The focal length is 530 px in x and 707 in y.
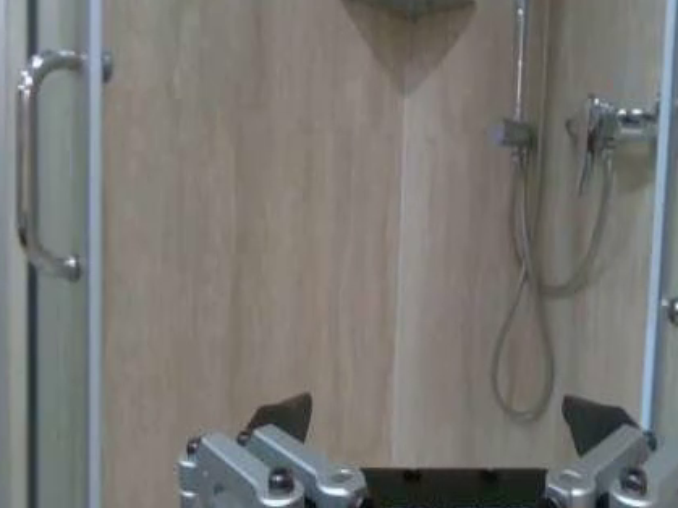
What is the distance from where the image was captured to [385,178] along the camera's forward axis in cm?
120.4

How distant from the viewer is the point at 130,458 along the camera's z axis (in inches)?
36.97

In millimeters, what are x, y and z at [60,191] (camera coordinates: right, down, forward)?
(-227, -39, 471)

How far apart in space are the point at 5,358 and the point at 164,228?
0.899 feet

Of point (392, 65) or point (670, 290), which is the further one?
point (392, 65)

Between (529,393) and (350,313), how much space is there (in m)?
0.411

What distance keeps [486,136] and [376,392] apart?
510mm

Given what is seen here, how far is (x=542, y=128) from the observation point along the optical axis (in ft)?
3.075

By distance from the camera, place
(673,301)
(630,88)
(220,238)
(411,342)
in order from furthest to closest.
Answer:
(411,342)
(220,238)
(630,88)
(673,301)

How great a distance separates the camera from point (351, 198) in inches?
45.57

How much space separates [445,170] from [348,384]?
0.417 metres

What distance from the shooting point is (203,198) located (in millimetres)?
979

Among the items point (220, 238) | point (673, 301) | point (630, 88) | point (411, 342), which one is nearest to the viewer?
point (673, 301)

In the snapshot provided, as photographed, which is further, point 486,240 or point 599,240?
point 486,240

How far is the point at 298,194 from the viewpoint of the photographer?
1.085 meters

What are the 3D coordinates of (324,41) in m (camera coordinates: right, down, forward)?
(-0.025, -0.328, 1.087)

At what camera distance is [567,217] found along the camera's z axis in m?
0.899

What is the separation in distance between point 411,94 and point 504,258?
38.3cm

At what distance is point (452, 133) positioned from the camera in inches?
44.03

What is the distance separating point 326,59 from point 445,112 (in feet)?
0.889

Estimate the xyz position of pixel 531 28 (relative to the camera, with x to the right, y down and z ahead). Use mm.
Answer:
(367, -323, 953)

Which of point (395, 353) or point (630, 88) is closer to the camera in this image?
point (630, 88)

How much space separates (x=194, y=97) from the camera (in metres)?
0.957
